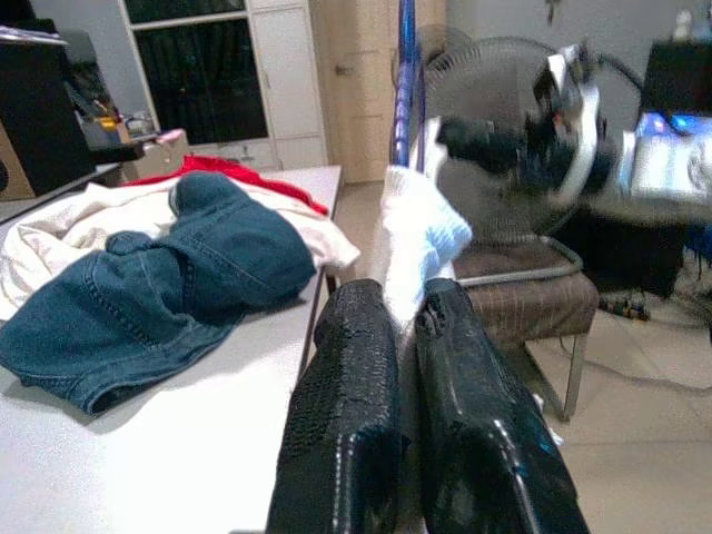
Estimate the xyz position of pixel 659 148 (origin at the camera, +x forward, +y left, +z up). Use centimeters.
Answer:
(32.6, -22.4, 9.2)

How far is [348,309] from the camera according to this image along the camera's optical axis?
3.03 inches

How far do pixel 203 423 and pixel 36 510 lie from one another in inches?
4.62

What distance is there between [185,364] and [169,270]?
0.092 meters

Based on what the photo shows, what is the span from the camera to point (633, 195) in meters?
0.338

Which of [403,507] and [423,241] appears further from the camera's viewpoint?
[423,241]

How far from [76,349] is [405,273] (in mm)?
443

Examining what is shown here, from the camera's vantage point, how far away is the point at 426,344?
0.072 m

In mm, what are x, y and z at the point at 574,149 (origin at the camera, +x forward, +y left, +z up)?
(323, -159, 90)

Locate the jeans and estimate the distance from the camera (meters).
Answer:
(156,290), 0.427 meters

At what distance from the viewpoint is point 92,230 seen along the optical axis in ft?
1.993

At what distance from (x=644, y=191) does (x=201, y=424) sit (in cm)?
39.0

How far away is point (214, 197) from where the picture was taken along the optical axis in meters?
0.558

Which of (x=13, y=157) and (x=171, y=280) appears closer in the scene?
(x=171, y=280)

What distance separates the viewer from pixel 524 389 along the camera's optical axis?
0.210 feet

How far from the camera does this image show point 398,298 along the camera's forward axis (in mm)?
83

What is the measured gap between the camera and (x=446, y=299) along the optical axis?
79 mm

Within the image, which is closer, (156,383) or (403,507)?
(403,507)
